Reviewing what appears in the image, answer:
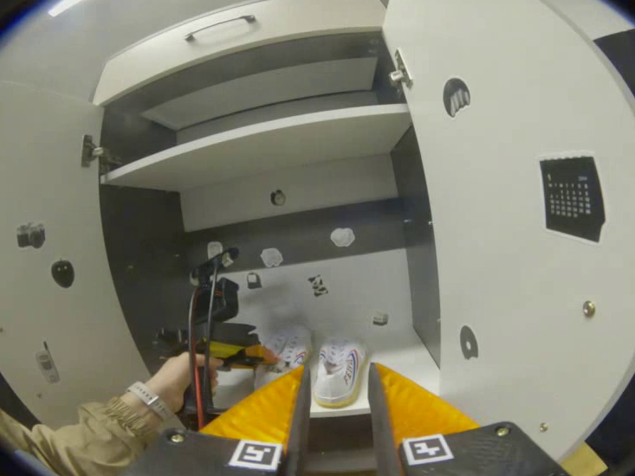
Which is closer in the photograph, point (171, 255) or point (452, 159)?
point (452, 159)

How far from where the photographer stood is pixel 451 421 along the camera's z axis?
7.3 cm

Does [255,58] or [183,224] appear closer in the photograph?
[255,58]

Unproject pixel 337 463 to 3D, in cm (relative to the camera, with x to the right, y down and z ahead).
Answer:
(3.2, 53.6, 39.6)

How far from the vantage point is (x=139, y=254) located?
45.1 cm

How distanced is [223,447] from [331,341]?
19.78 inches

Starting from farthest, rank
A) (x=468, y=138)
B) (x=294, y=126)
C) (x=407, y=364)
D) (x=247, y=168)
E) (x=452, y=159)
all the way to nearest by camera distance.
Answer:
(x=247, y=168)
(x=407, y=364)
(x=294, y=126)
(x=452, y=159)
(x=468, y=138)

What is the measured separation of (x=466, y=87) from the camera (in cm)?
15.3

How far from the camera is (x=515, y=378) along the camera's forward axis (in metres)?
0.137

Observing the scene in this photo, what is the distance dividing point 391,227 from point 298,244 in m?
0.210

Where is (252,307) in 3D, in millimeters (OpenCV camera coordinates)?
(-157, 187, 628)

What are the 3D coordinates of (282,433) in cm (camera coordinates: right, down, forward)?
(-1.4, 7.9, 7.6)

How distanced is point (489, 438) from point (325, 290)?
566 mm

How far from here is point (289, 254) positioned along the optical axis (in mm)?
615

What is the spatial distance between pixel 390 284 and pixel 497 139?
501 mm

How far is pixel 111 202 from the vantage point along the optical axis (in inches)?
15.28

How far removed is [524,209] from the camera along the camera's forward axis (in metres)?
0.128

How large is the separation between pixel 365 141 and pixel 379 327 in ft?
1.515

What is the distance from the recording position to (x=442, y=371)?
1.017ft

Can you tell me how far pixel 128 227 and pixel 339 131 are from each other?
41.8cm

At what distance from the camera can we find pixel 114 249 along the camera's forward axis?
383 mm

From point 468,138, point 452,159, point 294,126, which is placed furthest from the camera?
point 294,126
